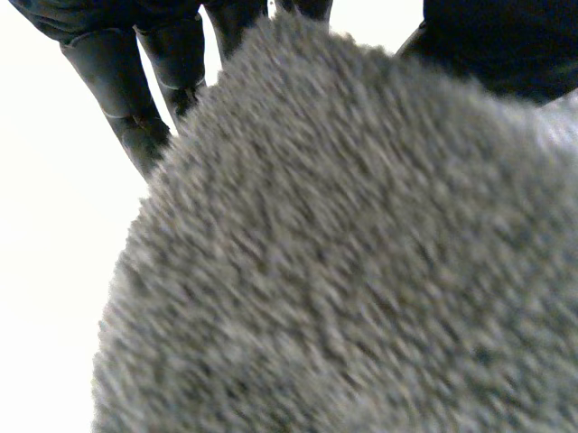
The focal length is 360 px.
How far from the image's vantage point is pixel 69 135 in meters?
0.562

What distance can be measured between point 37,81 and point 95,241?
25.4 centimetres

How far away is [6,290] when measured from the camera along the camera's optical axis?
45.0 cm

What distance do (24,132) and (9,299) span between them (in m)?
0.260

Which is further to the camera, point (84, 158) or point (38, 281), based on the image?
point (84, 158)

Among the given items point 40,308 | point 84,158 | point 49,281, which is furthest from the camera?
point 84,158

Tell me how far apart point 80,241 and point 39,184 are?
0.358 feet

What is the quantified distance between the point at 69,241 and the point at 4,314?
21.3 centimetres

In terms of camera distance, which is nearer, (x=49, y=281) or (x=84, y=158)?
(x=49, y=281)

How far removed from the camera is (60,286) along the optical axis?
1.344 feet

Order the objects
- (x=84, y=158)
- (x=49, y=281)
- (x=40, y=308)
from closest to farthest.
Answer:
(x=40, y=308), (x=49, y=281), (x=84, y=158)

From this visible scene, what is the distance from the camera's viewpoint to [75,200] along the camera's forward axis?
582 millimetres

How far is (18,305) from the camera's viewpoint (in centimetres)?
39.4

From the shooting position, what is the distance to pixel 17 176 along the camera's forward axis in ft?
1.752

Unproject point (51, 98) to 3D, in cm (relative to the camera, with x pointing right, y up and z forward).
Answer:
(-36.5, 18.6, 53.9)

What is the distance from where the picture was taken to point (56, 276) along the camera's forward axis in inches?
17.41

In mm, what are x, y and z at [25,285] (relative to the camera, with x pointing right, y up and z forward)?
(-335, -84, 445)

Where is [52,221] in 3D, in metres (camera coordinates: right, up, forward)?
(-0.384, -0.003, 0.570)

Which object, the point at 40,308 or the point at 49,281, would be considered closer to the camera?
the point at 40,308

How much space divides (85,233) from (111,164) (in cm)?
12.5

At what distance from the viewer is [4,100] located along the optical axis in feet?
1.671

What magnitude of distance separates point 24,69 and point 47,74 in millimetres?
27

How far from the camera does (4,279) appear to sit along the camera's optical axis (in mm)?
502
